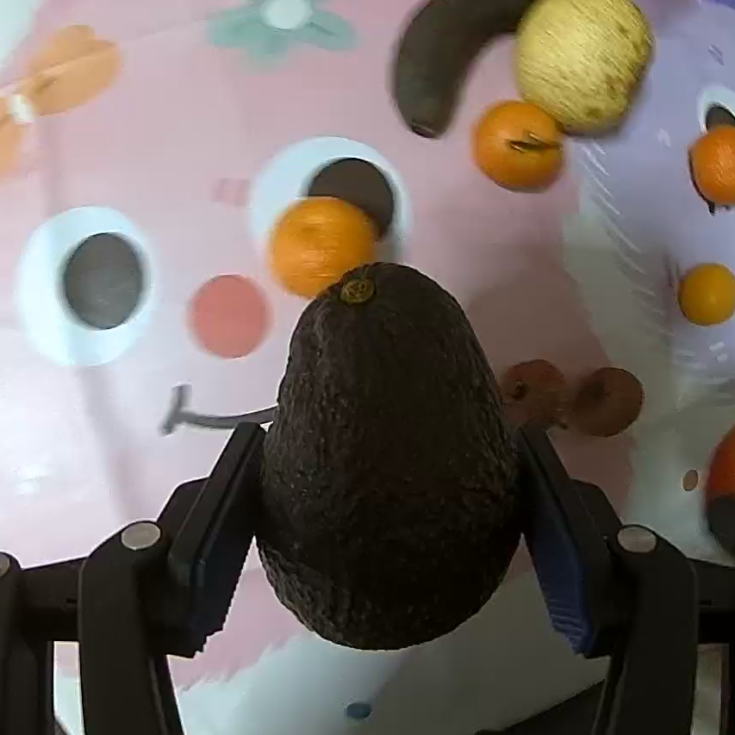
To get the orange near (324, 236) to the dark avocado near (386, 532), which way does it have to go in the frame: down or up?
Down

With fingers that open to 7 cm, is the dark avocado narrow enough for the gripper to close around it? (yes/no)
Yes

The orange near (324, 236) is fixed in place. Closer to the camera or farther from it: which way does the dark avocado have to go to reach it?
Farther

